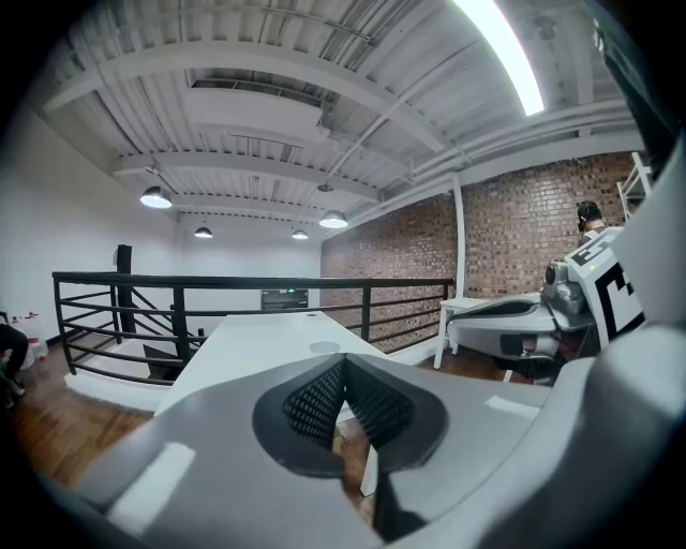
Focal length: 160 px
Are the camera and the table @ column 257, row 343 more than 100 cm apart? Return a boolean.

False

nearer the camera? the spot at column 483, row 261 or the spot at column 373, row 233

The spot at column 483, row 261, by the look of it.

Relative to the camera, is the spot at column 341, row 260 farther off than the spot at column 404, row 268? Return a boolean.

True

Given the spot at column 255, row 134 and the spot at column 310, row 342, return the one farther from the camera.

The spot at column 255, row 134 is the more distant one.

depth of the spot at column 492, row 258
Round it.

That's 170 cm.

